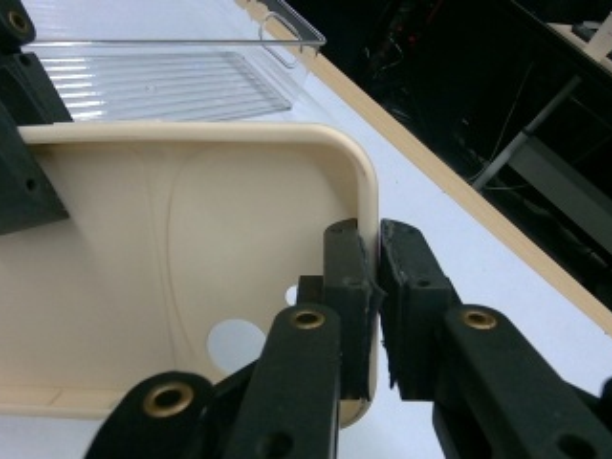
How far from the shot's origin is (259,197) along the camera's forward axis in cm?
11.9

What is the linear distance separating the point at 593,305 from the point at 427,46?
171.4cm

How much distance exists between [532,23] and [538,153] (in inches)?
29.06

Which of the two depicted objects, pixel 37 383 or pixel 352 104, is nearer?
pixel 37 383

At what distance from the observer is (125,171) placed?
0.357ft

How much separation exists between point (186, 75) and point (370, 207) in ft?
1.051

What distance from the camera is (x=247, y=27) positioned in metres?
0.485

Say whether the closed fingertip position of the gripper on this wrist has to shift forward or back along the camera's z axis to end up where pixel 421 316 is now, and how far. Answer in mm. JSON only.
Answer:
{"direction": "back", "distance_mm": 36}

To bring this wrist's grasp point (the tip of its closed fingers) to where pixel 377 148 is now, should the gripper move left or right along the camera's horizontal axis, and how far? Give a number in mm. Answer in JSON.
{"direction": "right", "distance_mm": 58}

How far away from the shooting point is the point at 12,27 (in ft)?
0.372

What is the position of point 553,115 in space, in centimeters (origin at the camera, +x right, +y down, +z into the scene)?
(90.9, -41.8, 145.9)

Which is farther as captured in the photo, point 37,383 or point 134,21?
point 134,21

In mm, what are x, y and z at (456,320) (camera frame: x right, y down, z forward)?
(26, 16, 70)

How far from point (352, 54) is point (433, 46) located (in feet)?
1.637

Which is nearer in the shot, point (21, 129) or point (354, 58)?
point (21, 129)

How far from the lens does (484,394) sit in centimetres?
5.4

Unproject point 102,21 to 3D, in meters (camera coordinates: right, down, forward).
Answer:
(-0.176, -0.180, 0.370)

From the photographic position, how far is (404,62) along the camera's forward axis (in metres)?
1.960

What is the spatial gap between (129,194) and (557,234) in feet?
7.147

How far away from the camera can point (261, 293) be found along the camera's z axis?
140 mm

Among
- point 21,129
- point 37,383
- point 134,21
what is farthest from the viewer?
point 134,21

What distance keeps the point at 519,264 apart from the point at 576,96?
1.338 meters

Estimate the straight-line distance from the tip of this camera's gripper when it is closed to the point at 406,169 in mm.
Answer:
328

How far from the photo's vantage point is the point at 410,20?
73.45 inches

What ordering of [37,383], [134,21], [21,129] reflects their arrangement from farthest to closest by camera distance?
[134,21] > [37,383] > [21,129]

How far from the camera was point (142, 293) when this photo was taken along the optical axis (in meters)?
0.136

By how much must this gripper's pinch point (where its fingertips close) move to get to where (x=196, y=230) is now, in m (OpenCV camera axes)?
(-0.048, -0.006, 0.012)
